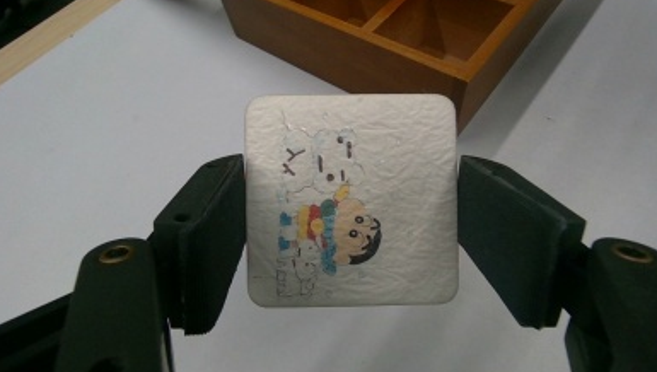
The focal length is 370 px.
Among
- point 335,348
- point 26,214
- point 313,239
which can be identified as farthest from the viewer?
point 26,214

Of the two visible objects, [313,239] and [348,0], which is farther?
[348,0]

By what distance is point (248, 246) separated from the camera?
0.091 metres

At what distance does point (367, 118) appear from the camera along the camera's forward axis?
9.1cm

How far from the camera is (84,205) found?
0.230m

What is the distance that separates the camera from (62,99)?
285 millimetres

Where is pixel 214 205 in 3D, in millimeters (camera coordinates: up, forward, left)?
(-4, 73, 22)

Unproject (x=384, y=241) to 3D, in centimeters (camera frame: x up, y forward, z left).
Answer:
(-1.4, 9.1, -1.4)

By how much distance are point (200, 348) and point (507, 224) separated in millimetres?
158

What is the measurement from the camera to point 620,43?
0.242m

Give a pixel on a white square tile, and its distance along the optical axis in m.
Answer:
(352, 200), 0.091 m

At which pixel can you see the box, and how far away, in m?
(350, 46), 0.213 m

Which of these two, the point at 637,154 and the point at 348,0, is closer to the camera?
the point at 637,154

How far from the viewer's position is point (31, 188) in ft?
0.796

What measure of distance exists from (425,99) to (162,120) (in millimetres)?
220

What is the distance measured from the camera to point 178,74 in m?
0.282

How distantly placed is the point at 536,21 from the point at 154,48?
0.936 feet

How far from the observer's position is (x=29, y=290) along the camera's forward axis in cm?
20.5

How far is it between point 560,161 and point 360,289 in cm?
17.0
